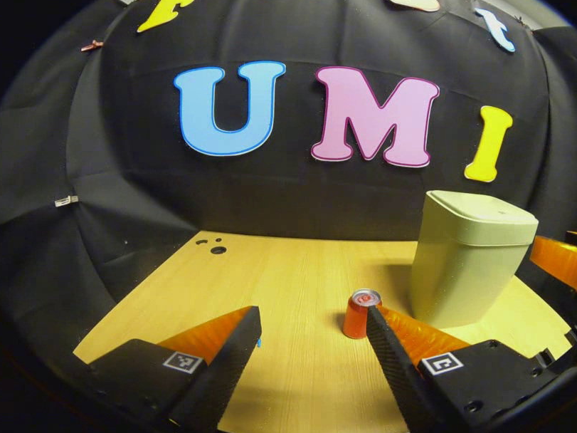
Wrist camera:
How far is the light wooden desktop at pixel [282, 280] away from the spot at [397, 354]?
517 millimetres

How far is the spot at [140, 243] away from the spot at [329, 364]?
816 millimetres

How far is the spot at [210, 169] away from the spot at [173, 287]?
419 millimetres

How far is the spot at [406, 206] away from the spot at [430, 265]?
358 millimetres

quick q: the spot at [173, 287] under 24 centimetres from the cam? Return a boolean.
False

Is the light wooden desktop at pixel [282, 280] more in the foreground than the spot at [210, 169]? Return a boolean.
True

